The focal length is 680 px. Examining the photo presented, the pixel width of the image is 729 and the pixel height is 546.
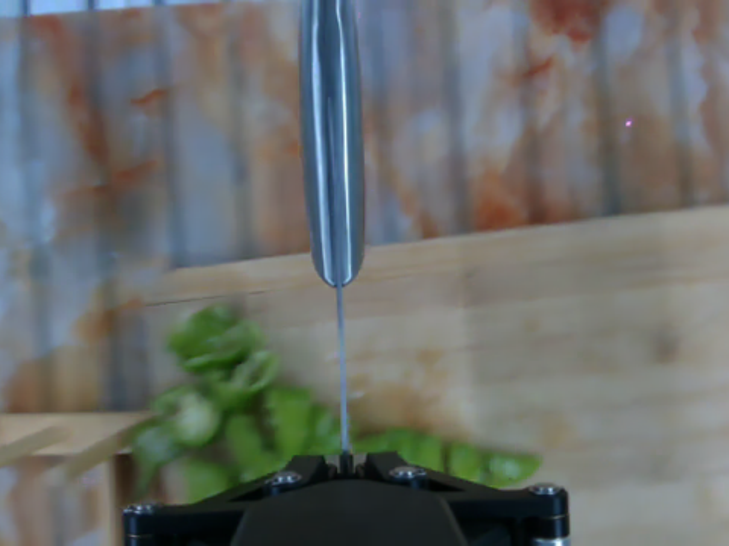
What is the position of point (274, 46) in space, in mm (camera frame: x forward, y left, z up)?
(389, 51, 128)

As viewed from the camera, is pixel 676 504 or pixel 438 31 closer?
pixel 676 504

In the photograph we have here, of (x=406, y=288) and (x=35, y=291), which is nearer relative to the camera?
(x=406, y=288)

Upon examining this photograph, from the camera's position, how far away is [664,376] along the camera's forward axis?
35.6 cm

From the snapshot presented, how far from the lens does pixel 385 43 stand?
1.269ft

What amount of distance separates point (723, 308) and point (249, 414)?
0.819 ft

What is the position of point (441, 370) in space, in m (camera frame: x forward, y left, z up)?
(0.361, -0.040, -0.052)

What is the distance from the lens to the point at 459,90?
0.384 meters

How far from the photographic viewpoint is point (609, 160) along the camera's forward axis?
378 mm

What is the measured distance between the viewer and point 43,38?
0.395 metres

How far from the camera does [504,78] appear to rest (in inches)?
15.08

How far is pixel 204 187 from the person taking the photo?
15.25 inches

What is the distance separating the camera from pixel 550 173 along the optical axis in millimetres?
379

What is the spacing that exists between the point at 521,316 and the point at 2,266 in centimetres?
29.2

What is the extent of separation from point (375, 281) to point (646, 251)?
14.1 cm

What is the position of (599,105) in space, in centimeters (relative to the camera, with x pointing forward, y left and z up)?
(38.0, -12.8, 9.2)

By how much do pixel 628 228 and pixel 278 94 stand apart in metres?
0.203

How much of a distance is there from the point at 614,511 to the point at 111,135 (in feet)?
1.117

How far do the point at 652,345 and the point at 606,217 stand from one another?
72 mm

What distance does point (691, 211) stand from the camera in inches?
14.18
